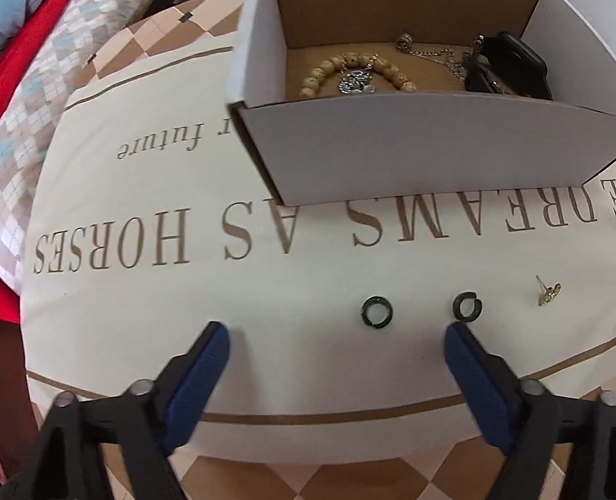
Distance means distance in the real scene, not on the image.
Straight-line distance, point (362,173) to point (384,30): 121 millimeters.
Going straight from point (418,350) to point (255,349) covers 70 millimeters.
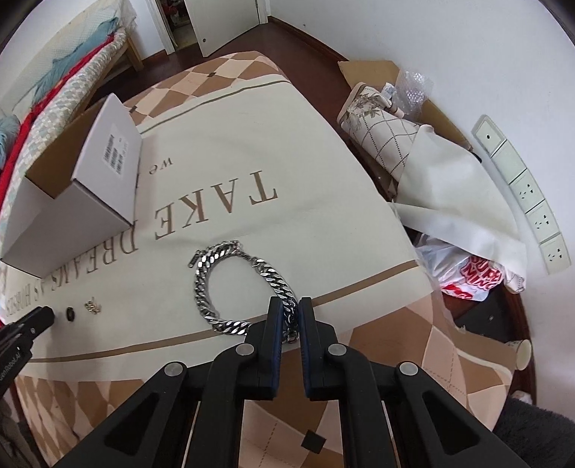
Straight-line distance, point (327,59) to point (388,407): 1455 millimeters.
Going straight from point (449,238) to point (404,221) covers 115 millimeters.
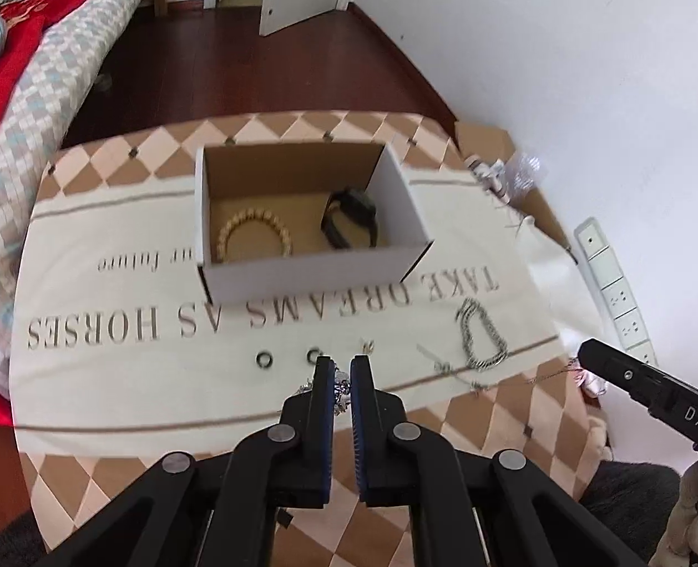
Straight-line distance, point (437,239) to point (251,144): 218 millimeters.
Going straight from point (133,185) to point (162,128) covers 98 millimeters.
